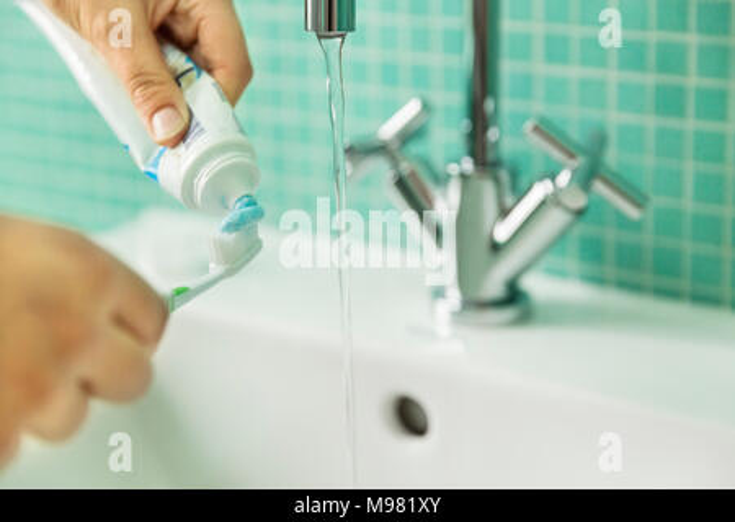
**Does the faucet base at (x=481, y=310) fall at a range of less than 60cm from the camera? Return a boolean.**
False

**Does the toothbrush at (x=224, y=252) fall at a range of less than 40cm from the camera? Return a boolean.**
False

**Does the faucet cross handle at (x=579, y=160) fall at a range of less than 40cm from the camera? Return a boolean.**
False

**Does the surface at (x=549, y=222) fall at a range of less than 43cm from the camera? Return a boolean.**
False

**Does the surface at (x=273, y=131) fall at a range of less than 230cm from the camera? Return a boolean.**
True

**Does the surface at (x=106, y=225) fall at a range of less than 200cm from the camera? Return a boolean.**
True

